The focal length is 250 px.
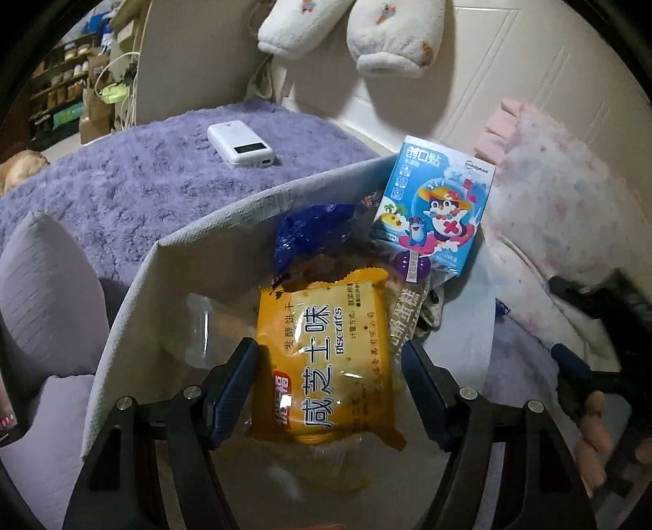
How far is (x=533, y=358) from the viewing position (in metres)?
0.253

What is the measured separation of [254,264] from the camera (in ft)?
0.482

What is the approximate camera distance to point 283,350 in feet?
0.372

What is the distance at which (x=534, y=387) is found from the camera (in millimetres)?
222

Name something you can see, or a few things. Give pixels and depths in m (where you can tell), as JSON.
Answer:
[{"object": "orange biscuit pack", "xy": [326, 359], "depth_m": 0.109}, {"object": "purple fluffy cover", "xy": [122, 195], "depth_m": 0.203}, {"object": "dark blue snack bag", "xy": [309, 232], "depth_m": 0.139}, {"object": "white power bank", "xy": [241, 150], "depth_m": 0.287}, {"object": "cartoon penguin", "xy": [436, 215], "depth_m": 0.177}, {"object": "grey pillow", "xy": [44, 285]}]

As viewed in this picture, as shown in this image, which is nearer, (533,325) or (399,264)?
(399,264)

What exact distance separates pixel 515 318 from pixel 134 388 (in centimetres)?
39.6

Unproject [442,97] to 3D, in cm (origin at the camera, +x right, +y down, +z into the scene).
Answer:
(19.7, -32.1, 32.7)

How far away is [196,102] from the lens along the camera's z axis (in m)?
0.418

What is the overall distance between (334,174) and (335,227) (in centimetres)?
4.3

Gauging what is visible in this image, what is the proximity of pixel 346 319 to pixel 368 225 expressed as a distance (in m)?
0.100

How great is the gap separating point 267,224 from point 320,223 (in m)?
0.031

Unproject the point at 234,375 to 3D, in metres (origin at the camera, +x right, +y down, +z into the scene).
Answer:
(-0.035, 0.035, 0.082)

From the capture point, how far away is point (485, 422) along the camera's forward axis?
0.056 metres

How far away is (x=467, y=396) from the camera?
6.9 centimetres

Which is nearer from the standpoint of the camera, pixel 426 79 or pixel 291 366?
pixel 291 366

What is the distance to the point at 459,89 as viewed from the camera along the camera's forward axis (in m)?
0.300

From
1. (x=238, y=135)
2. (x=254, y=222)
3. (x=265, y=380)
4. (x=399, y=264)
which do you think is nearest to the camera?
(x=265, y=380)
